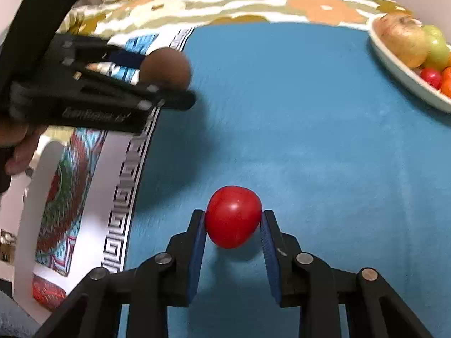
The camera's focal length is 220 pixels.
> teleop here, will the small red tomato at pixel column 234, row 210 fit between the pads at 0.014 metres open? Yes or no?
no
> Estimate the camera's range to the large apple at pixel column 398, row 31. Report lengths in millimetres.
152 millimetres
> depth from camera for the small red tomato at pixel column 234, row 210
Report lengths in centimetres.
11.2 centimetres
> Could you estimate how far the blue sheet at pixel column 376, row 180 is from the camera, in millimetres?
153 millimetres
